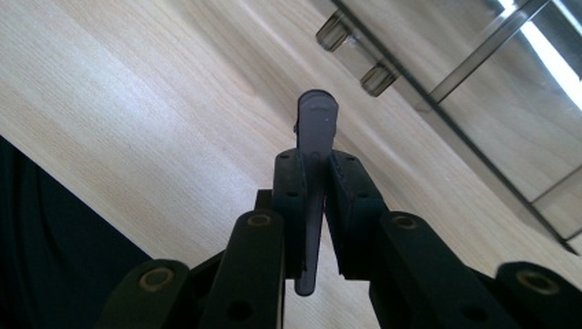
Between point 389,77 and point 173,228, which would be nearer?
point 389,77

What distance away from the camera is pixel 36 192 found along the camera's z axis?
0.224 metres

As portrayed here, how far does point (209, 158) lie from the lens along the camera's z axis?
0.198 meters

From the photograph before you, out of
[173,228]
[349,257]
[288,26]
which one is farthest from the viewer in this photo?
[173,228]

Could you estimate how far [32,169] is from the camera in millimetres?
215

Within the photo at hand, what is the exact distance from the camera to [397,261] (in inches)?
2.41

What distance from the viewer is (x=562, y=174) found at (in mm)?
199

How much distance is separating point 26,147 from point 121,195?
6.9 cm

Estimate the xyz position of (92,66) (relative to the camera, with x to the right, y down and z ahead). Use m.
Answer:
(-0.127, -0.063, 0.189)

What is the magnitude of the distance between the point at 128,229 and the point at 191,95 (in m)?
0.103

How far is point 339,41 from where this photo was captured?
4.48 inches

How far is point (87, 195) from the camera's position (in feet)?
0.664

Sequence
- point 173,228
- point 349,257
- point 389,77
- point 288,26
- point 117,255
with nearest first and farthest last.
point 349,257
point 389,77
point 288,26
point 173,228
point 117,255

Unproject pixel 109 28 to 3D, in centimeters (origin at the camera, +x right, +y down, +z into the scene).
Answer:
(-11.4, -8.6, 18.6)

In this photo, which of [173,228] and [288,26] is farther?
[173,228]

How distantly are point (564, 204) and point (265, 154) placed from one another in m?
0.207

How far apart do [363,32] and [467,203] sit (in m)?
0.134

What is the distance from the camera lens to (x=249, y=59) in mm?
189

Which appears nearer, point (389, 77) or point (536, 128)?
point (389, 77)

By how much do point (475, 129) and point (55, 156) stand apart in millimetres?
280

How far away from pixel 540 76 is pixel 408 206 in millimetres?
117

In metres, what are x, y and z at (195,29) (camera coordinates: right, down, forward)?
(-0.059, -0.084, 0.186)

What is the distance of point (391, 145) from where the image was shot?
19.7cm
